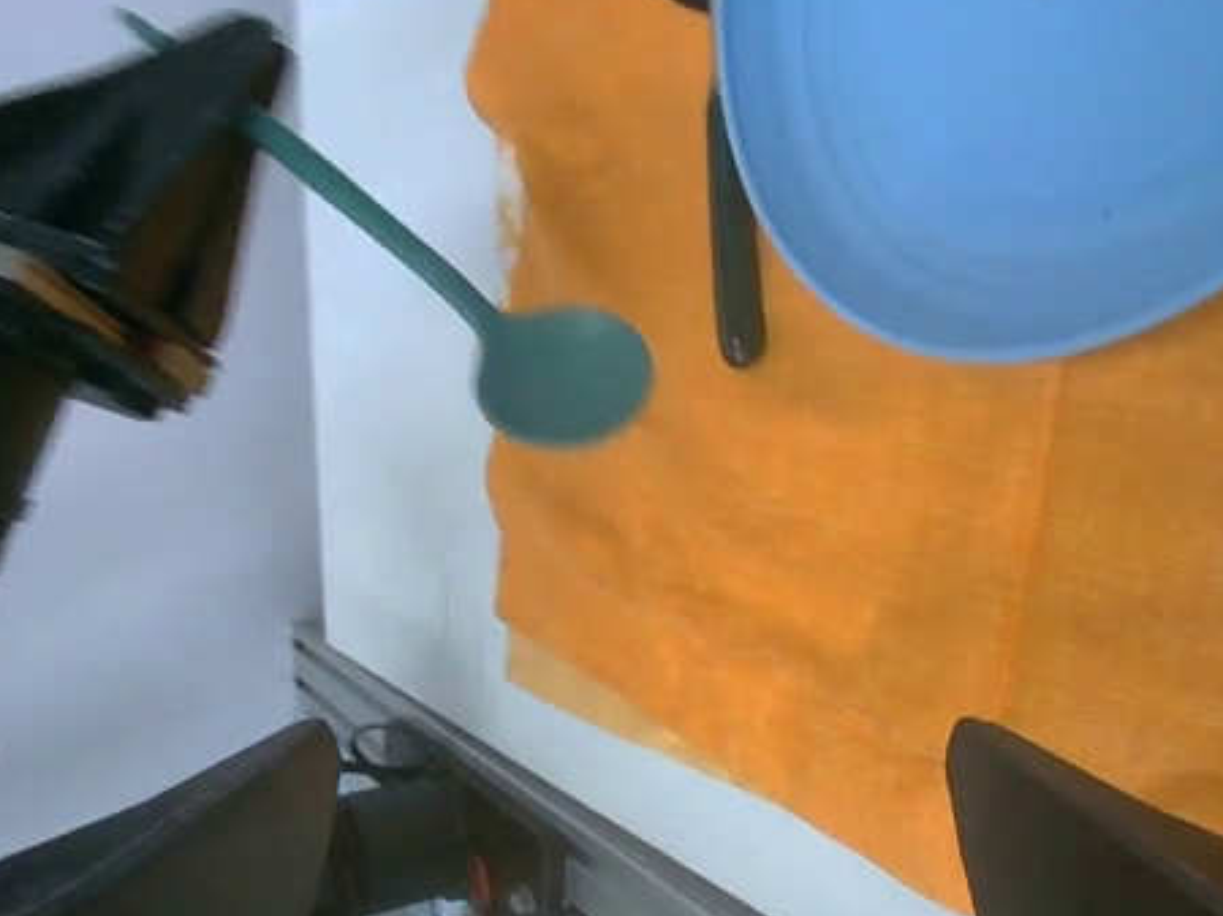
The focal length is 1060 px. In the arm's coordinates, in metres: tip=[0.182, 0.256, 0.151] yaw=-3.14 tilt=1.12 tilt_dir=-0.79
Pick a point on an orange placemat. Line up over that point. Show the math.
Orange placemat: at (1180, 553)
Where the gripper would land: (1170, 624)
Error right in the image ≈ 0.001 m
Error up in the image ≈ 0.016 m
Image right, in the arm's axes = (cos(yaw), sin(yaw)) = (cos(-3.14), sin(-3.14)) = (-1.000, -0.002)
Image up, in the arm's axes = (-sin(yaw), cos(yaw)) = (0.002, -1.000)
Move = error right × image right + error up × image up = 0.001 × (-1.000, -0.002) + 0.016 × (0.002, -1.000) = (-0.001, -0.016) m
New position = tip + move = (0.182, 0.256) + (-0.001, -0.016) = (0.181, 0.240) m
Distance to move = √((-0.001)² + (-0.016)²) = 0.016 m
Lined up before the move (within 0.02 m)? 0.016 < 0.02, so yes
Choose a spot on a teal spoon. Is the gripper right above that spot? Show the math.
Teal spoon: at (566, 371)
Where the gripper would land: (1170, 624)
Error right in the image ≈ -0.096 m
Error up in the image ≈ 0.054 m
Image right, in the arm's axes = (cos(yaw), sin(yaw)) = (cos(-3.14), sin(-3.14)) = (-1.000, -0.002)
Image up, in the arm's axes = (-sin(yaw), cos(yaw)) = (0.002, -1.000)
Move = error right × image right + error up × image up = -0.096 × (-1.000, -0.002) + 0.054 × (0.002, -1.000) = (0.096, -0.054) m
New position = tip + move = (0.182, 0.256) + (0.096, -0.054) = (0.278, 0.202) m
Distance to move = √(0.096² + (-0.054)²) = 0.110 m
Lined up (within 0.02 m)? 0.110 ≥ 0.02, so no
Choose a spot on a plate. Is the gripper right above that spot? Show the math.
Plate: at (1012, 148)
Where the gripper would land: (1170, 624)
Error right in the image ≈ -0.047 m
Error up in the image ≈ 0.105 m
Image right, in the arm's axes = (cos(yaw), sin(yaw)) = (cos(-3.14), sin(-3.14)) = (-1.000, -0.002)
Image up, in the arm's axes = (-sin(yaw), cos(yaw)) = (0.002, -1.000)
Move = error right × image right + error up × image up = -0.047 × (-1.000, -0.002) + 0.105 × (0.002, -1.000) = (0.047, -0.105) m
New position = tip + move = (0.182, 0.256) + (0.047, -0.105) = (0.229, 0.151) m
Distance to move = √(0.047² + (-0.105)²) = 0.115 m
Lined up (within 0.02 m)? 0.115 ≥ 0.02, so no
